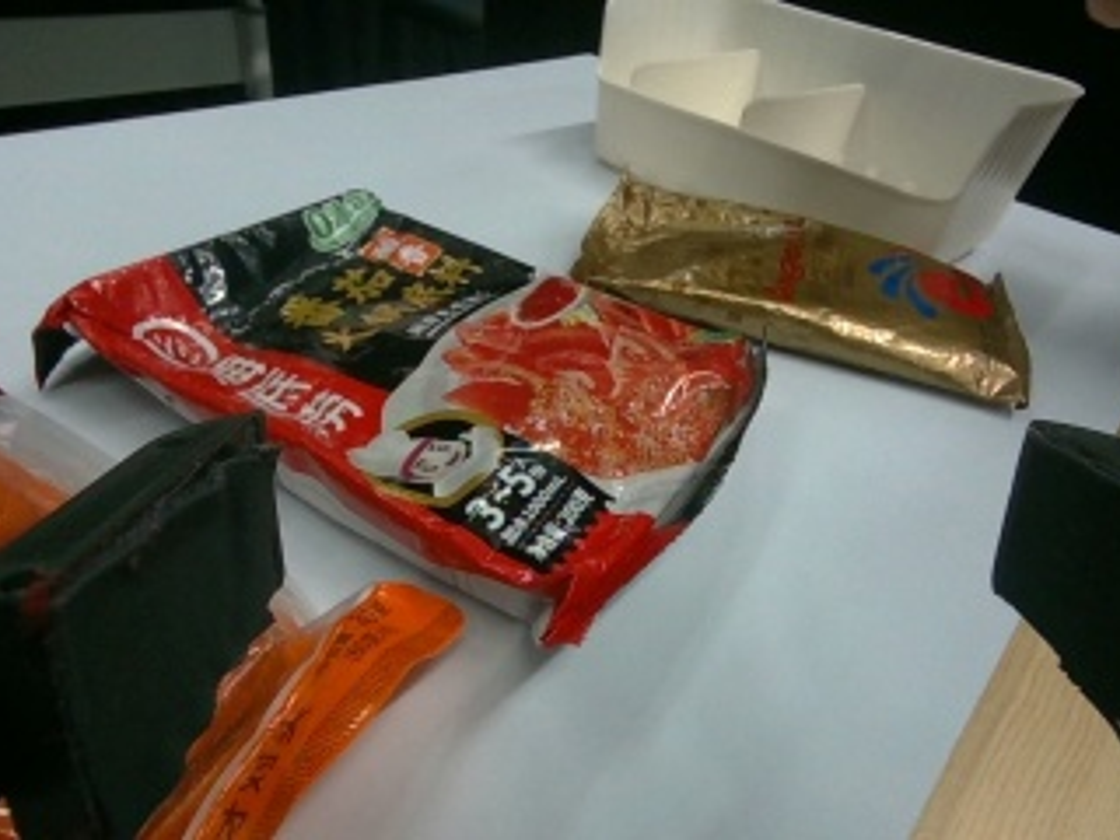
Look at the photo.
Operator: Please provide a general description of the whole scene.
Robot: Several packaged items lie on a pale tabletop, including a large printed packet with a picture of food and a shiny metallic one behind it. An open container with internal dividers stands at the back, and another packet is partly visible at the lower left. Dark gripper jaws frame the view on both sides, and the background is dark.
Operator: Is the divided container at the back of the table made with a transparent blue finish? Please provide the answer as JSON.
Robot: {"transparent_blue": false, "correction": "The divided container is opaque and white or off-white."}
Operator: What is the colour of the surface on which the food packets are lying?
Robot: White or pale bluish-grey
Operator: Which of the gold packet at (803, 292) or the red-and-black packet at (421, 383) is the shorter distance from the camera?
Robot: The red-and-black packet.
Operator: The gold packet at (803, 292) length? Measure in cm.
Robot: 19.0 centimeters.
